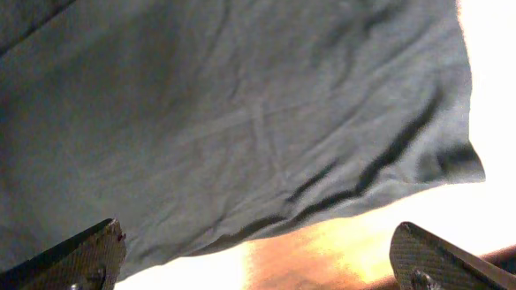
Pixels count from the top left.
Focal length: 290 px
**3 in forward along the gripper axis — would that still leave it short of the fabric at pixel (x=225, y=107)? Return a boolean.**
True

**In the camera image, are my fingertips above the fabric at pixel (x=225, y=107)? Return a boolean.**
False

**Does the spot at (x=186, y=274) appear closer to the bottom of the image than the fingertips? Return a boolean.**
True

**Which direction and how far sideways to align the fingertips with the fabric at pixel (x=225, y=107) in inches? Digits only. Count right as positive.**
-1.1

